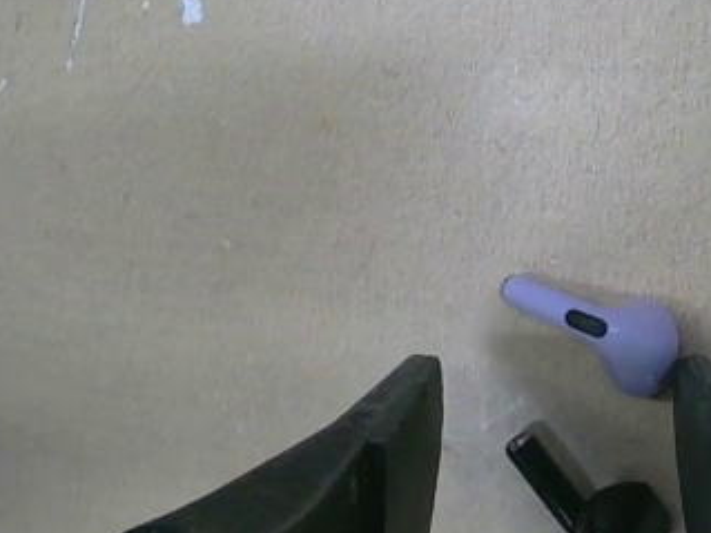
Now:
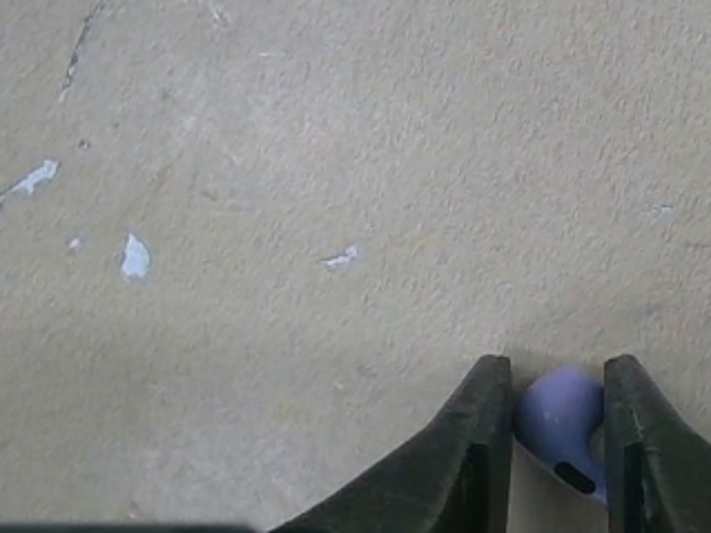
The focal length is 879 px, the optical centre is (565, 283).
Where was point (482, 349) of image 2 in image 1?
[489, 25]
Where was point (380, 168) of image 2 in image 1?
out of view
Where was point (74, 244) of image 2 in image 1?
[145, 5]
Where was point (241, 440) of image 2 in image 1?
[299, 159]
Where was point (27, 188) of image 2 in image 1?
out of view
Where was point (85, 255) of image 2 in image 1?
[155, 13]
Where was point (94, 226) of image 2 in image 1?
out of view
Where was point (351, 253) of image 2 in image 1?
out of view
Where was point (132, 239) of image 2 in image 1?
out of view
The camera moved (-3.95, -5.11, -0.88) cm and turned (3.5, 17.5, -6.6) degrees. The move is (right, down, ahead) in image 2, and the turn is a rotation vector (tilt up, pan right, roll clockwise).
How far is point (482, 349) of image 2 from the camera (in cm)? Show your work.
In image 1: (489, 25)
Lens distortion: small
With the camera's turn undone = (489, 25) rotated by (-3.5, -17.5, 6.6) degrees = (236, 43)
Disparity in y = 43 - 349 = -306 px
Pixels from centre = 43 - 283 = -240 px
Depth = (focal length * move down - pixels from centre * move ahead) / disparity = (879 * (-5.11) - (-240) * (-0.88)) / (-306) = (-4491.69 - 211.2) / (-306) = -4702.89 / (-306) = 15.4 cm
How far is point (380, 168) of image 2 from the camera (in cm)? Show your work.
In image 1: out of view, so can't triangulate
Depth ~ 15.0 cm
